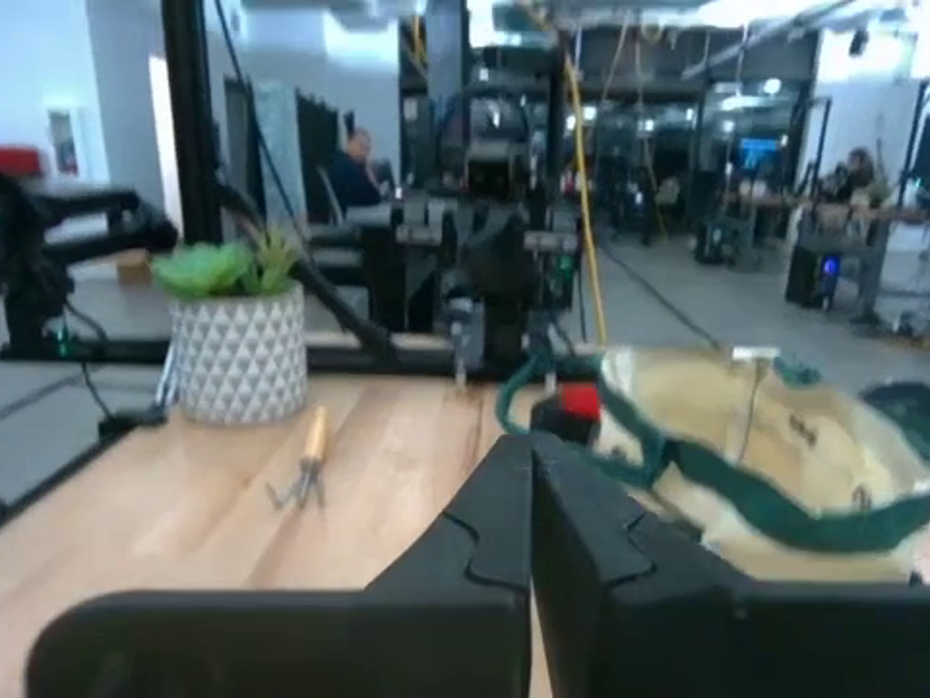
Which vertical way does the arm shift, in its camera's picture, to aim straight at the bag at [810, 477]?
down
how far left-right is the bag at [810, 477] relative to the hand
right: 17.2 centimeters
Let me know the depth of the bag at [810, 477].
33.2 centimeters
